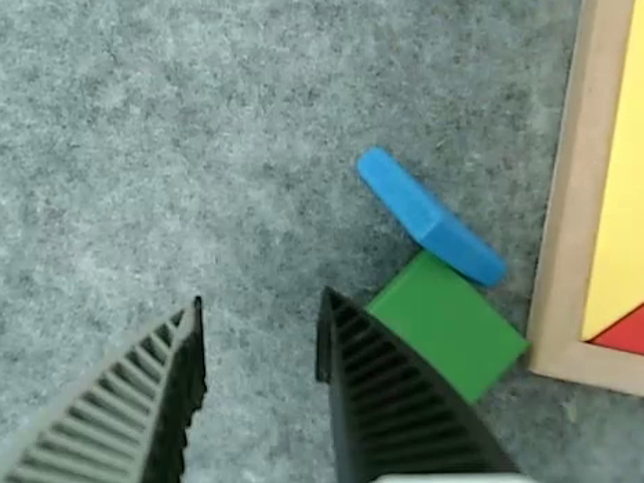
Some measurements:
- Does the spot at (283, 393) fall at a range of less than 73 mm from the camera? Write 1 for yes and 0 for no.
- 0
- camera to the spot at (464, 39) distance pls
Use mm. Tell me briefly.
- 180 mm or so.
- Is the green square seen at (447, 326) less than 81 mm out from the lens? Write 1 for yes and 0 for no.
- 0
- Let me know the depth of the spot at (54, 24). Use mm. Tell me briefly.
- Close to 167 mm.
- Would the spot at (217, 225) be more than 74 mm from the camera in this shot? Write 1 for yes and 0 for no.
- 1
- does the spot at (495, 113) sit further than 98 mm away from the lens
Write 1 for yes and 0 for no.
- 1
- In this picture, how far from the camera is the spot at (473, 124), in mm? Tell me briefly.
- Close to 178 mm.
